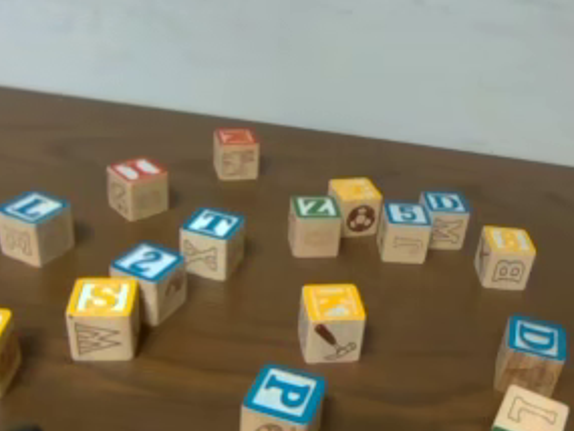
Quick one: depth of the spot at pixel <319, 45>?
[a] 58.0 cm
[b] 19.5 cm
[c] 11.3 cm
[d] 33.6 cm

[a]

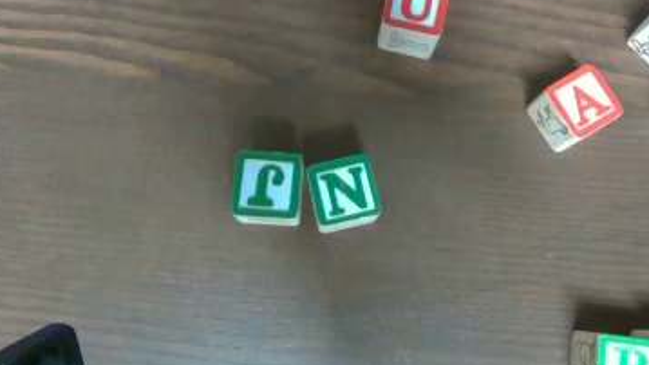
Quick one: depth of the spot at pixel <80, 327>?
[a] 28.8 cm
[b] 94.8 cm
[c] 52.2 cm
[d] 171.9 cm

[a]

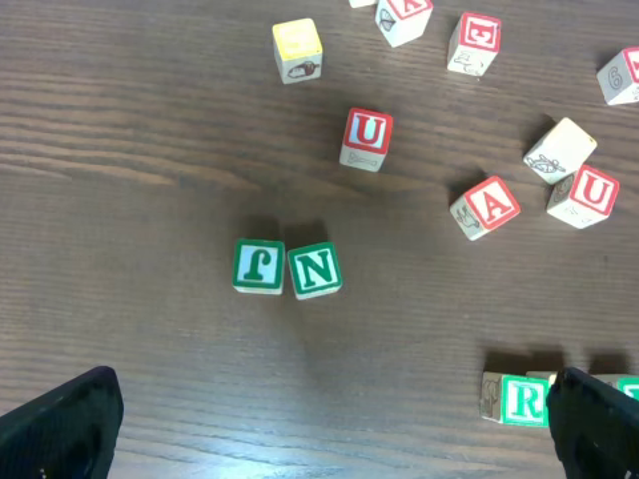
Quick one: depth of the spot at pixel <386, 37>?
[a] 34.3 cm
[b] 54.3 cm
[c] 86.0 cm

[a]

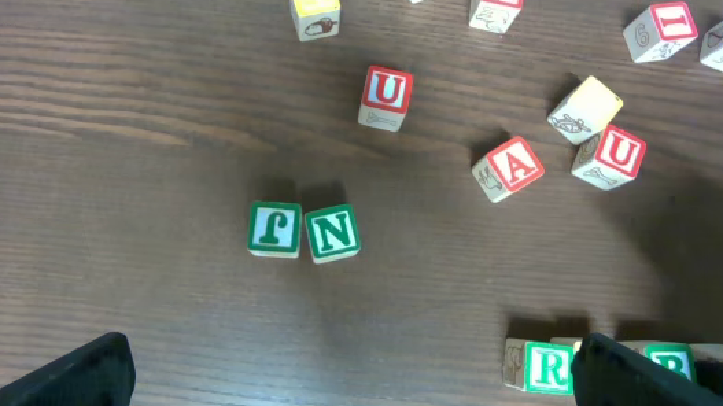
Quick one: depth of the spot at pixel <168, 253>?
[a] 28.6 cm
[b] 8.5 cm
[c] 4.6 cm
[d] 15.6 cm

[a]

